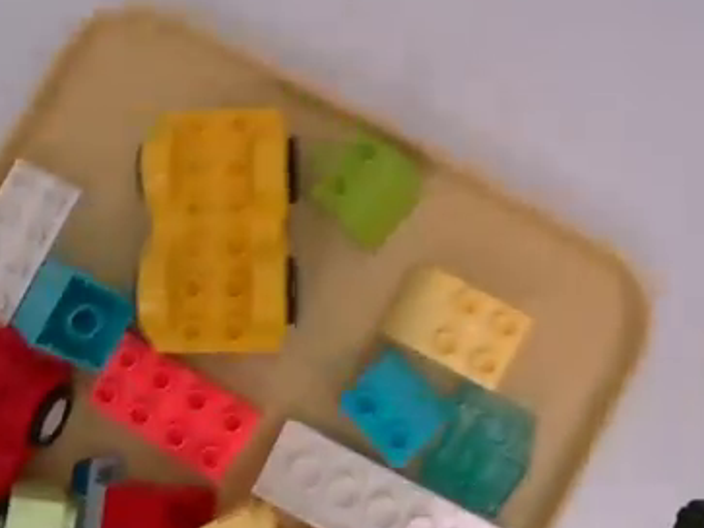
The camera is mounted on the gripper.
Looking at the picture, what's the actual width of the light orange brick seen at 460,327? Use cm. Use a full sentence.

Width-wise, the light orange brick seen at 460,327 comes in at 3.3 centimetres.

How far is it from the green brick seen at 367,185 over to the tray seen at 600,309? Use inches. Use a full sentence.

The tray seen at 600,309 lies at a distance from the green brick seen at 367,185 of about 4.3 inches.

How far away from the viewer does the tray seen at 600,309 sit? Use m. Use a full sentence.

The z-distance from the camera to the tray seen at 600,309 is 0.310 metres.

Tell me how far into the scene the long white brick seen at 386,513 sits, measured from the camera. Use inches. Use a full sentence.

The estimated depth of the long white brick seen at 386,513 from the camera is 11.5 inches.

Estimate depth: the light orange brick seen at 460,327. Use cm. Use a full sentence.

Looking through the camera, the light orange brick seen at 460,327 is about 29.4 centimetres away.

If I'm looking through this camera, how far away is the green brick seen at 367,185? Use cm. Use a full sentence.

The green brick seen at 367,185 lies at roughly 29.7 centimetres from the camera.

